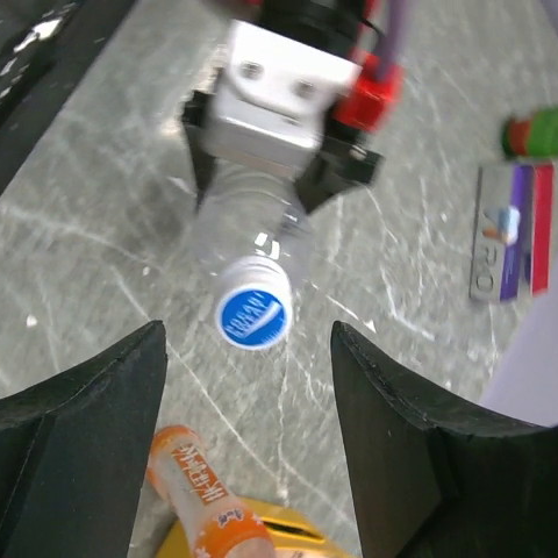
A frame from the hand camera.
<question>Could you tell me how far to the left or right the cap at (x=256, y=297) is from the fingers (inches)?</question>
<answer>right: 0.1 inches</answer>
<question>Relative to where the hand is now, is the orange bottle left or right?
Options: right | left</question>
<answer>left</answer>
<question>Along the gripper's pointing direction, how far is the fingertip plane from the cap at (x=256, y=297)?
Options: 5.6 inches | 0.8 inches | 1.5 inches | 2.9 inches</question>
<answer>0.8 inches</answer>
